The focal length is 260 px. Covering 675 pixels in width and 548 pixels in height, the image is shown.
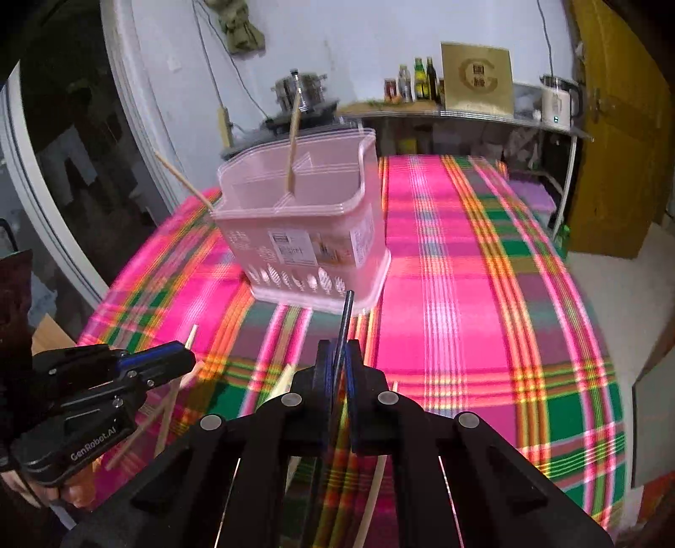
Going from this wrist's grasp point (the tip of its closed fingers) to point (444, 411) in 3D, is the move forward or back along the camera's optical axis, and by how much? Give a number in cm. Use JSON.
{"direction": "forward", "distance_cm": 3.0}

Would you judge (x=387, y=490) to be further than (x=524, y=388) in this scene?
No

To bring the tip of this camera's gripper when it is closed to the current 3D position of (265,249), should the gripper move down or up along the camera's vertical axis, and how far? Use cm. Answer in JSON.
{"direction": "up", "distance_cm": 6.6}

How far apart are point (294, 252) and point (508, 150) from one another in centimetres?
141.6

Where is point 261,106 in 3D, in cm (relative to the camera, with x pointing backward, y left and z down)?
(-134.7, 47.9, -114.6)

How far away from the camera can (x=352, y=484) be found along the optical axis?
13.7 cm

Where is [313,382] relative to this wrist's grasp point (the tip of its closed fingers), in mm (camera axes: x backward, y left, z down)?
(42, 9, -1)

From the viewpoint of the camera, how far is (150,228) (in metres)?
2.264

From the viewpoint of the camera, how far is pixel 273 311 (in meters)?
0.264

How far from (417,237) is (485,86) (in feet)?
3.038

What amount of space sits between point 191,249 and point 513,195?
0.552m

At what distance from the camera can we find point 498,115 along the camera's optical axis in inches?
28.80

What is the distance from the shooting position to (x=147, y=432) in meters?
0.180

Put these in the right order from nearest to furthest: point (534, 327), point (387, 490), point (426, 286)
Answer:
point (387, 490)
point (534, 327)
point (426, 286)

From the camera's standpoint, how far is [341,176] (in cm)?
19.5

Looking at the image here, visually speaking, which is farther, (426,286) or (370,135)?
(426,286)

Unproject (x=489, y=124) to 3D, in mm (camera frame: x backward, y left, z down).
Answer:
(-1006, -814, -838)

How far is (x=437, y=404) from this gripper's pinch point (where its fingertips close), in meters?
0.097

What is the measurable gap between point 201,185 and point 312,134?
59.8 centimetres

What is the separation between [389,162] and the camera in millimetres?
495

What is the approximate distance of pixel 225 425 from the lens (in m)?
0.065

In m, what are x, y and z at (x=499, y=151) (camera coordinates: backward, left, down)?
(-1.054, -0.873, -0.701)

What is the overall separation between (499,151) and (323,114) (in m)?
0.935

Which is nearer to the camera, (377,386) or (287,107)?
(377,386)

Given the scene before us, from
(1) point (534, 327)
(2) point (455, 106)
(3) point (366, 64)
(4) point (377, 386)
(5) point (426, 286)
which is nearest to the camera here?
(4) point (377, 386)

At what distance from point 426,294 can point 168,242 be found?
19.68 inches

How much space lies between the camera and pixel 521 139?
3.065 ft
